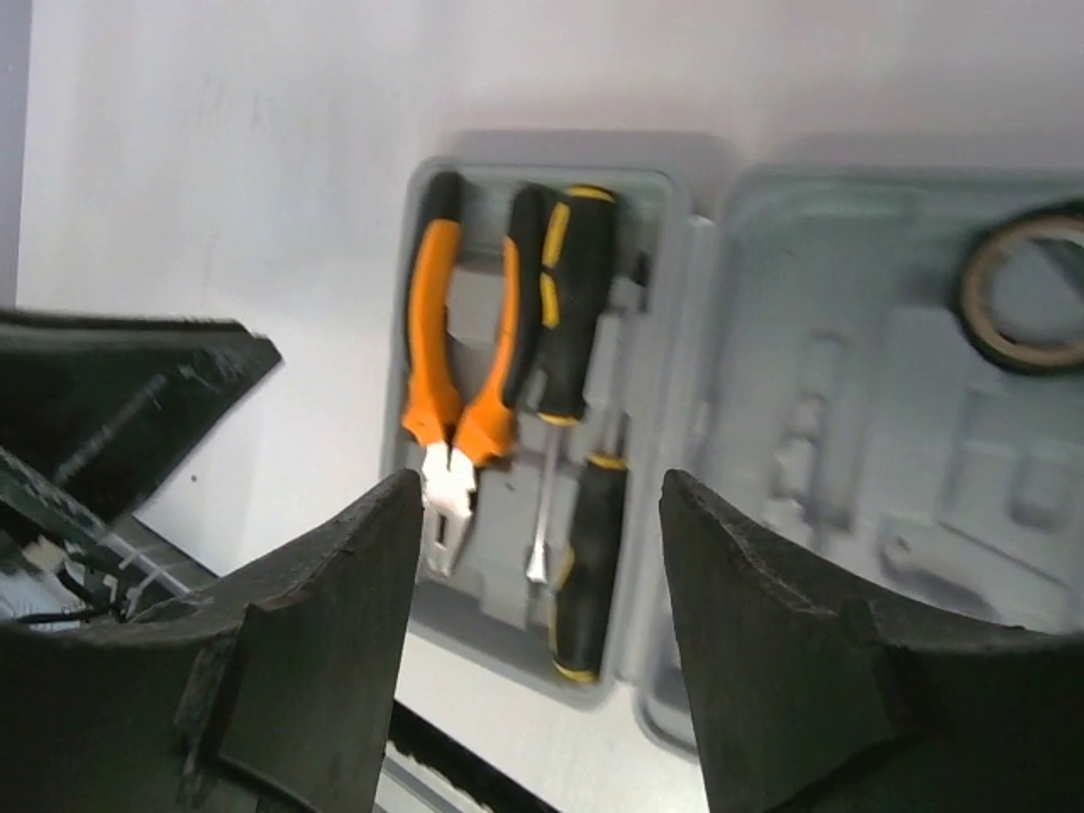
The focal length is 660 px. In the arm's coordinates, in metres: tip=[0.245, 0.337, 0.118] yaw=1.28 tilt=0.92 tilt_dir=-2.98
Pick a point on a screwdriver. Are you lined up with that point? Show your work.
Screwdriver: pixel (578, 625)
Going straight down, the gripper lands at: (669, 434)
Offset right in the image ≈ -0.032 m
Offset up in the image ≈ -0.072 m
Image right, in the arm's axes = (cos(yaw), sin(yaw)) = (cos(1.28), sin(1.28)) = (0.287, 0.958)
Image up, in the arm's axes = (-sin(yaw), cos(yaw)) = (-0.958, 0.287)
Move = offset right × image right + offset up × image up = -0.032 × (0.287, 0.958) + (-0.072) × (-0.958, 0.287) = (0.060, -0.051) m
Target = tip + move = (0.245, 0.337) + (0.060, -0.051) = (0.305, 0.286) m
Distance to move = √(0.060² + (-0.051)²) = 0.079 m
Lined up (within 0.02 m)? 0.079 ≥ 0.02, so no
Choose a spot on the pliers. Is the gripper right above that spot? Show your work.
Pliers: pixel (434, 414)
Going straight down, the gripper lands at: (669, 434)
Offset right in the image ≈ -0.096 m
Offset up in the image ≈ 0.003 m
Image right, in the arm's axes = (cos(yaw), sin(yaw)) = (cos(1.28), sin(1.28)) = (0.287, 0.958)
Image up, in the arm's axes = (-sin(yaw), cos(yaw)) = (-0.958, 0.287)
Move = offset right × image right + offset up × image up = -0.096 × (0.287, 0.958) + 0.003 × (-0.958, 0.287) = (-0.030, -0.091) m
Target = tip + move = (0.245, 0.337) + (-0.030, -0.091) = (0.215, 0.246) m
Distance to move = √((-0.030)² + (-0.091)²) = 0.096 m
Lined up (within 0.02 m)? 0.096 ≥ 0.02, so no
